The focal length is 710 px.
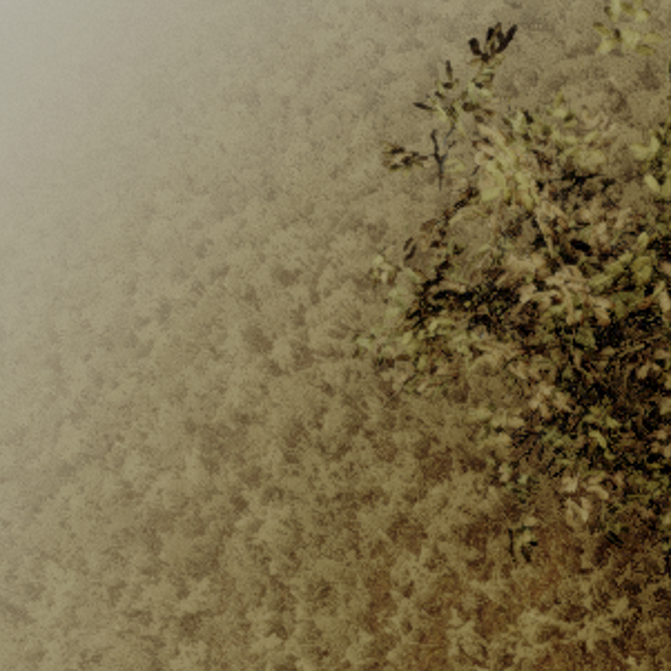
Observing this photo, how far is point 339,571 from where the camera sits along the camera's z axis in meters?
8.13

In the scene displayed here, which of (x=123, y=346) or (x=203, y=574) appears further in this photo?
(x=123, y=346)

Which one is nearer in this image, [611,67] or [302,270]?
[611,67]

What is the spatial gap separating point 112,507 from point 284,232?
4.67 meters

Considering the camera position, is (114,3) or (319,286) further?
(114,3)

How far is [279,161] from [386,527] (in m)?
7.16

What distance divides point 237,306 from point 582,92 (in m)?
5.98

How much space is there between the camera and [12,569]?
11.5 m

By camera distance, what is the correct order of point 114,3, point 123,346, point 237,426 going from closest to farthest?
point 237,426 → point 123,346 → point 114,3

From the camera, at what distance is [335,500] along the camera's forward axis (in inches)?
331

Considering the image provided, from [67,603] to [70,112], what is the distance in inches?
614

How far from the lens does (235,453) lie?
10.3 meters

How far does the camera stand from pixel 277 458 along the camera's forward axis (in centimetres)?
935

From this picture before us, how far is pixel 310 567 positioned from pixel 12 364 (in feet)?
31.0

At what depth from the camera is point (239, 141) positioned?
1389 cm

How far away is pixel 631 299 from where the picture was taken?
3373 mm

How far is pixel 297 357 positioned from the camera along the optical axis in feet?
34.7

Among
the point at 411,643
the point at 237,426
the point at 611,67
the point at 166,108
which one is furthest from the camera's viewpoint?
the point at 166,108

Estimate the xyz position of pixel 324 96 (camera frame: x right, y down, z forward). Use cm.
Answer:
(-22, -467, 1331)

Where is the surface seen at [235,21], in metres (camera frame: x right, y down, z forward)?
(-2.67, -8.31, 17.72)

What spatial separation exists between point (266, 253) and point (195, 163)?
14.6 feet

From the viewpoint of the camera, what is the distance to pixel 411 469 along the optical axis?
8289 mm

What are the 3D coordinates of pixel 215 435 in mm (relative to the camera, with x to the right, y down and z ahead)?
(-1737, 1356, 10760)
